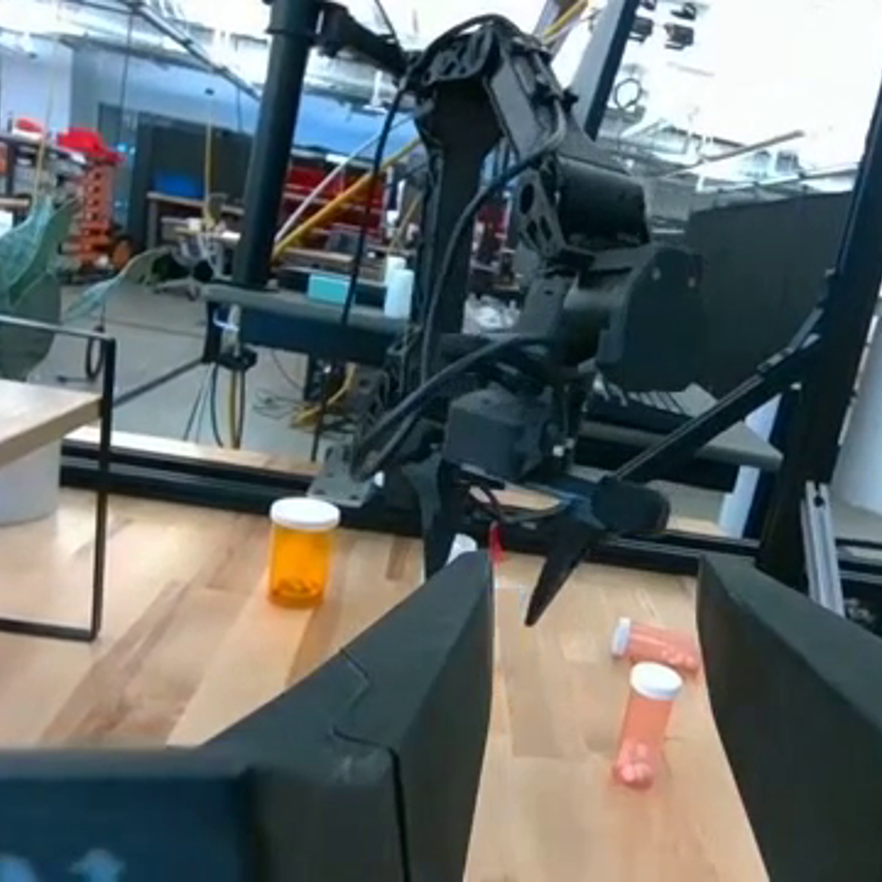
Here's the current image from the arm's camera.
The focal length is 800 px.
(1) How far do the fingertips need to slide left or right to match up with the small bottle near 652,677? A rough figure will do.
Solution: 6 centimeters right or so.
(2) Along the approach direction, how far must the gripper still advance to reach the small bottle near 652,677? A rough figure will do.
Solution: Estimated 25 centimeters.
